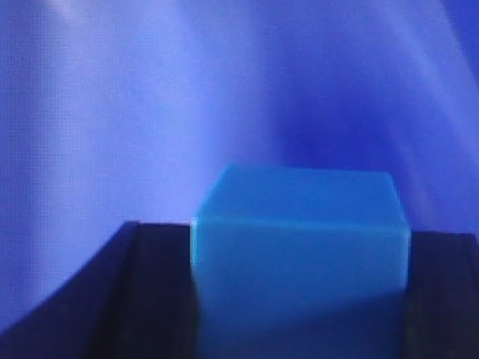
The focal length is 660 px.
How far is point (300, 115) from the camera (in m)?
0.41
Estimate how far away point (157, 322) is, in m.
0.09
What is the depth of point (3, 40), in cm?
41.7
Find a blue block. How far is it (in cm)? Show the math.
Position in the image: (300, 251)
Edge pixels: (197, 286), (401, 300)
Apparent size = √((401 − 197)² + (300 − 286)²) = 204 px
True size ≈ 3.0 cm
Distance from the camera = focal length × true size / apparent size = 660 × 3.0 / 204 = 9.7 cm
